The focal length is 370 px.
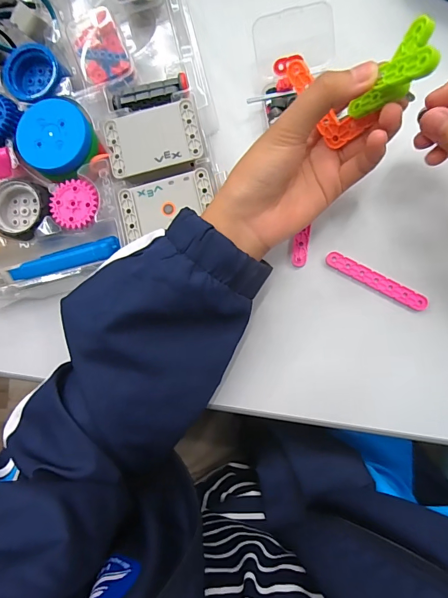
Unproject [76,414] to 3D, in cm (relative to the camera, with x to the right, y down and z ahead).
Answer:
(-10.3, 8.1, 26.0)

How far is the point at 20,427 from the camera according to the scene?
275 mm

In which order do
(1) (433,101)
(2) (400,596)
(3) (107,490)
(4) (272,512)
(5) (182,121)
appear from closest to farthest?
(2) (400,596) < (1) (433,101) < (3) (107,490) < (5) (182,121) < (4) (272,512)

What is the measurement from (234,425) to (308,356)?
0.21 m

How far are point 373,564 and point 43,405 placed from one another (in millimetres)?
229

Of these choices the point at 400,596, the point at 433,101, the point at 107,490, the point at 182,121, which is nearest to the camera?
the point at 400,596

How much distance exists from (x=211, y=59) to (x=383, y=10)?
157 mm

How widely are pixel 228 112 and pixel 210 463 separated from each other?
0.39 m

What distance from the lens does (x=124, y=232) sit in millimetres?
297

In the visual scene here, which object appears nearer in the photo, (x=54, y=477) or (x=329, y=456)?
(x=54, y=477)

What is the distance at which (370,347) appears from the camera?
30.2 cm

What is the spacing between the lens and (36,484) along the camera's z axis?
238 millimetres

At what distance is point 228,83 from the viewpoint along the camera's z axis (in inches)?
13.25

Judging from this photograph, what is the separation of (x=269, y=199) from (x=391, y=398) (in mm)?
187

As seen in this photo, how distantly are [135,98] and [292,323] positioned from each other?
0.755 ft

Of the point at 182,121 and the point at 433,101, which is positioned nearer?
the point at 433,101

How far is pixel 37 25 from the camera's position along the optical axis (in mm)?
318

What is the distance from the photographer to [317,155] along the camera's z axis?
264 millimetres

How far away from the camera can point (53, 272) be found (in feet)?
1.00

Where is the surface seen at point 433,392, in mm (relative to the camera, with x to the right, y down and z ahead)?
(167, 75, 297)

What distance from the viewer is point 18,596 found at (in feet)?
0.61

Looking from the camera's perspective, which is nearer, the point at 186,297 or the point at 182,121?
the point at 186,297

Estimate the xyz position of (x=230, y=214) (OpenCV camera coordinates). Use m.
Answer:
(0.004, -0.055, 0.241)
